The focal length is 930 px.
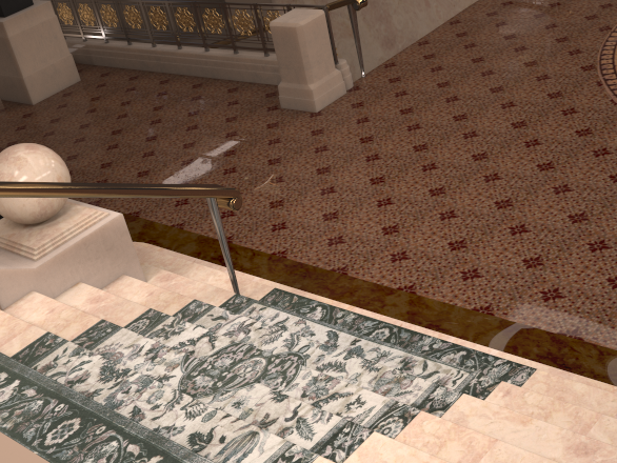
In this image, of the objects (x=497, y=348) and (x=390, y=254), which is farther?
(x=390, y=254)

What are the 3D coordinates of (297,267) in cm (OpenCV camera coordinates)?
(-8, 25, 623)

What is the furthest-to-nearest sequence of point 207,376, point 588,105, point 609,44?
point 609,44, point 588,105, point 207,376

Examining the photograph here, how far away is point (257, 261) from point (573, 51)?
3.87 metres

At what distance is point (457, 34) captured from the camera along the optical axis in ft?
31.3

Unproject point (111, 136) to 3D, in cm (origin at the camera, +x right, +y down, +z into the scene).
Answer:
(-194, -93, 912)

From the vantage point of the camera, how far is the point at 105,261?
5578 mm

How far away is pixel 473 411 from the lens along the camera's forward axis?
4.00 metres

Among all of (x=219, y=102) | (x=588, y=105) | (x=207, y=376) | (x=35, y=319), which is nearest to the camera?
(x=207, y=376)

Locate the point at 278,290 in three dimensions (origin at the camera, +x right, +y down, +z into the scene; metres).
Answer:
(-0.19, 0.37, 5.74)

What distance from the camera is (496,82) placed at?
8.27 meters

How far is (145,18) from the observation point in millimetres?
10367

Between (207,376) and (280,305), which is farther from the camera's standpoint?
(280,305)

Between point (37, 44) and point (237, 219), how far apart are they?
466 cm

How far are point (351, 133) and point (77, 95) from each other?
12.9ft

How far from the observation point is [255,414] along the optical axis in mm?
3874

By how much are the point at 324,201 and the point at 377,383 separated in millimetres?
2853

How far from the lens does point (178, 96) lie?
9.71m

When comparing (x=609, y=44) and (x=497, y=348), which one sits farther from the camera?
(x=609, y=44)

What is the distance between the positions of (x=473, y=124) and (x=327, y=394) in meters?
4.05

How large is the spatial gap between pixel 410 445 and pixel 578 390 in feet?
3.73

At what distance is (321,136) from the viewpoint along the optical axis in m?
8.04

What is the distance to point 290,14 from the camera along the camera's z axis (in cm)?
850
